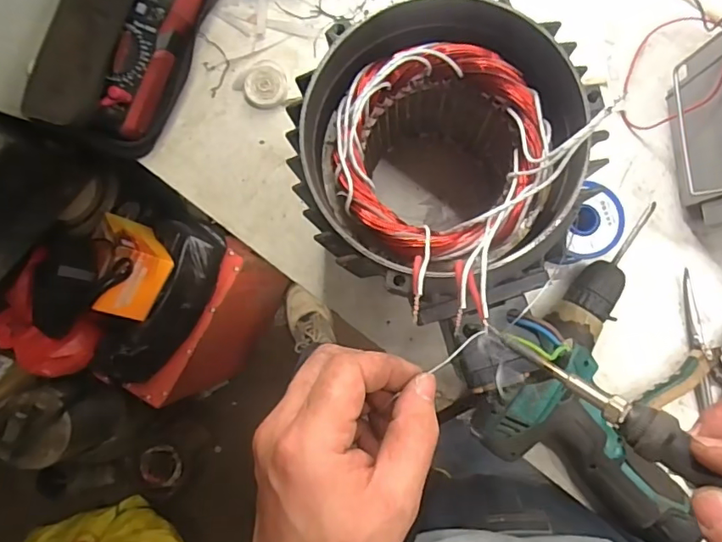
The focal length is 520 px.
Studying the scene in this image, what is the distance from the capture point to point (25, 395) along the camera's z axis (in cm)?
95.3

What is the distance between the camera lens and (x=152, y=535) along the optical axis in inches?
48.32

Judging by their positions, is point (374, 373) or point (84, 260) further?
point (84, 260)

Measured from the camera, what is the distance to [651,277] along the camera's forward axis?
0.477m

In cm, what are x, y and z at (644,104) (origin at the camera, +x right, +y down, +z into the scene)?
(26.8, -15.7, 48.5)

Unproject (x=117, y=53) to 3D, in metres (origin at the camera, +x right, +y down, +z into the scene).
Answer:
(-0.224, -0.200, 0.481)

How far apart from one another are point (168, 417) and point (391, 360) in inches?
42.61

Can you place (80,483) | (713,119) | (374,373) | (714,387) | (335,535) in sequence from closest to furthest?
1. (335,535)
2. (374,373)
3. (713,119)
4. (714,387)
5. (80,483)

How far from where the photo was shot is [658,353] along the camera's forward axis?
1.538 feet

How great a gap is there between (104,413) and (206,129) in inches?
30.12

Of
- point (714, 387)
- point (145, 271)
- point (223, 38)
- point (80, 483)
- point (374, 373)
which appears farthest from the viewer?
point (80, 483)

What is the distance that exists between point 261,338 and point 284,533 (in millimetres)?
1062

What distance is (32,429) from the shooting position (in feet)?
2.974

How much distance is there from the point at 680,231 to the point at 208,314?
0.683 m

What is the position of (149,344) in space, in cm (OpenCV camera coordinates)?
(-31.7, 11.0, 78.9)

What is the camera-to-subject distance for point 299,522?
218 millimetres

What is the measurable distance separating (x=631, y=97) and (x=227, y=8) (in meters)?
0.402

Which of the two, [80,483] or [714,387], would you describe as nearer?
[714,387]

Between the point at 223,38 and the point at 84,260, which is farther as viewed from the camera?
the point at 84,260

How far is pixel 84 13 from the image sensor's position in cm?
46.4

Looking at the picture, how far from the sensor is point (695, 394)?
46.8 cm

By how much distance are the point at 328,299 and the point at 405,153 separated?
0.519ft

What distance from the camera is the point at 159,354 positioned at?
815 millimetres
